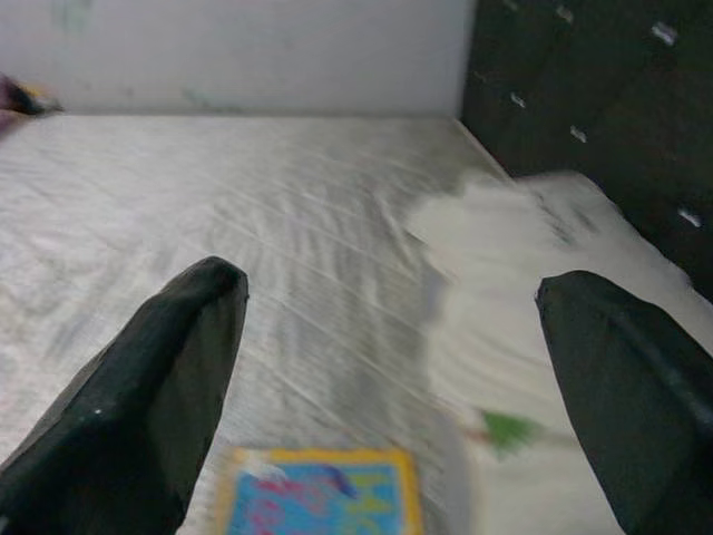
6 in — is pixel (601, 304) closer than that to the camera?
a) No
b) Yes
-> b
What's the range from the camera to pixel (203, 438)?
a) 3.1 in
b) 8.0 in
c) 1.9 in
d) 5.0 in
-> a
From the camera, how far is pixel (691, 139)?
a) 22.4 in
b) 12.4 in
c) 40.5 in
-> a
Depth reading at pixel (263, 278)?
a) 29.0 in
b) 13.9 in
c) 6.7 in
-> a
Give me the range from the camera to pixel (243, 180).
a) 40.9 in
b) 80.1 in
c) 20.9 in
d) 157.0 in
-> a
